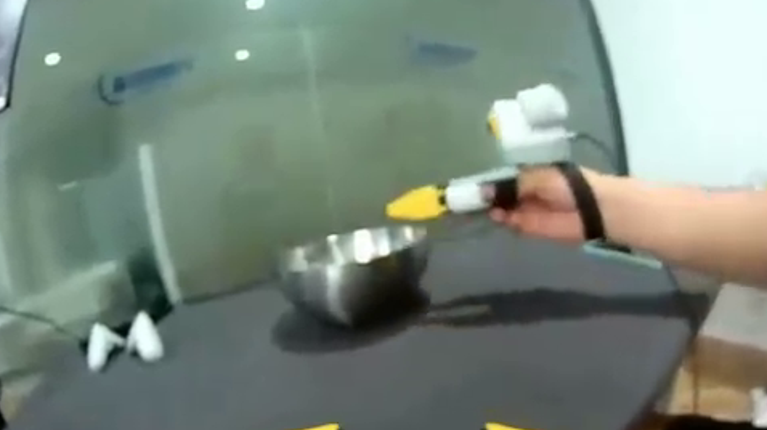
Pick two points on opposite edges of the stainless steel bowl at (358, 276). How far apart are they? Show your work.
Physical size ≈ 15.8 cm
Edge pixels: (284, 291), (426, 265)
Apparent size = √((426 - 284)² + (291 - 265)²) = 144 px
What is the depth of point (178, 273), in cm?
64.4
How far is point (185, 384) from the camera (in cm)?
29.7
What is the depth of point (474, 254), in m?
0.634
